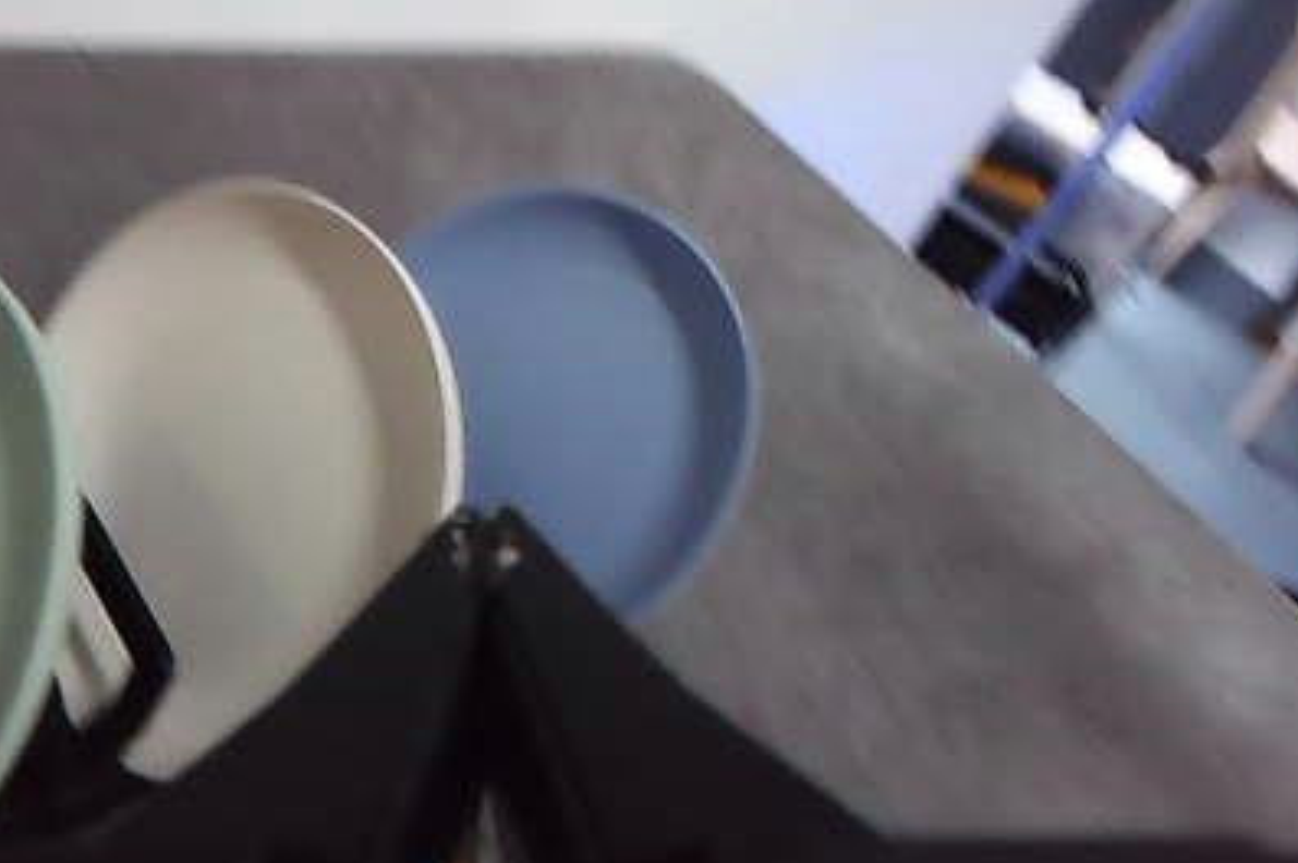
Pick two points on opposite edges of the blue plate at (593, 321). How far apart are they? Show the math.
Physical size ~ 17.9 cm
Opposite edges: (546, 186), (656, 600)
Size in pixels = sqrt((656 - 546)**2 + (600 - 186)**2) = 428 px
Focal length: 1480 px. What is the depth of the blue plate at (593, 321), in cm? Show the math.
Distance = focal length * physical size / size in pixels = 1480 * 17.9 / 428 = 61.9 cm
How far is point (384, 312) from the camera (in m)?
0.493
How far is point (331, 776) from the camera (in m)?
0.086
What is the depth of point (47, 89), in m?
0.840
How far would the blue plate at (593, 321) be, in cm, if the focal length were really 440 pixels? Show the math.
Distance = focal length * physical size / size in pixels = 440 * 17.9 / 428 = 18.4 cm
